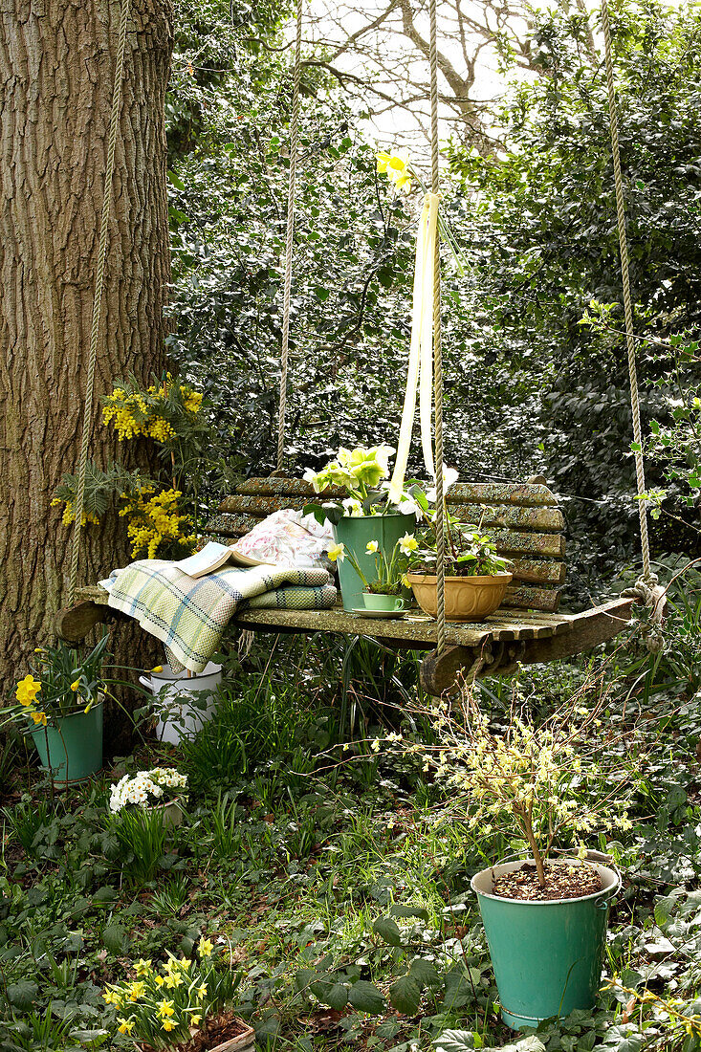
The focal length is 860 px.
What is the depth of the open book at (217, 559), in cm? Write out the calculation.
Edge pixels: (174, 565), (262, 563)
Real size ≈ 29.3 cm
Apparent size = sqrt((262 - 174)^2 + (565 - 563)^2) = 88 px
Distance = focal length * real size / apparent size = 860 * 29.3 / 88 = 286.3 cm
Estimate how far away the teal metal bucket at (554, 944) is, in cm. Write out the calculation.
Edge pixels: (532, 859), (532, 1026)
Real size ≈ 30.9 cm
Apparent size = 1026 - 859 = 167 px
Distance = focal length * real size / apparent size = 860 * 30.9 / 167 = 159.1 cm
